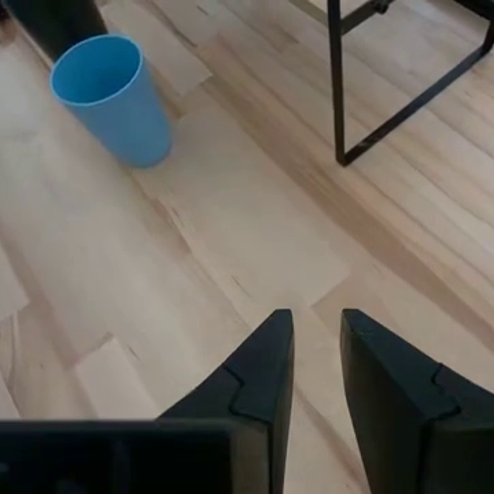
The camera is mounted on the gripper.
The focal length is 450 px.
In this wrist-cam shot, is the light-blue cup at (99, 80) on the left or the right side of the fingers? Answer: From what I can see, left.
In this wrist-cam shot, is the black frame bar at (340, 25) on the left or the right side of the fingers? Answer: From what I can see, right.
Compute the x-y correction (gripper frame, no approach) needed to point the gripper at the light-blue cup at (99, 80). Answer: To center the light-blue cup at (99, 80) on the tool axis, the gripper moves 177 mm to the left and 58 mm up.
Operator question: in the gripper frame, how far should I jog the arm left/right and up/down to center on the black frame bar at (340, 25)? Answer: It's 26 mm to the right and 90 mm up.
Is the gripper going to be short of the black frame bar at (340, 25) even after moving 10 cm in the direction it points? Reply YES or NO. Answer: YES
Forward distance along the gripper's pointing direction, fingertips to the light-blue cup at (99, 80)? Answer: 335 mm.
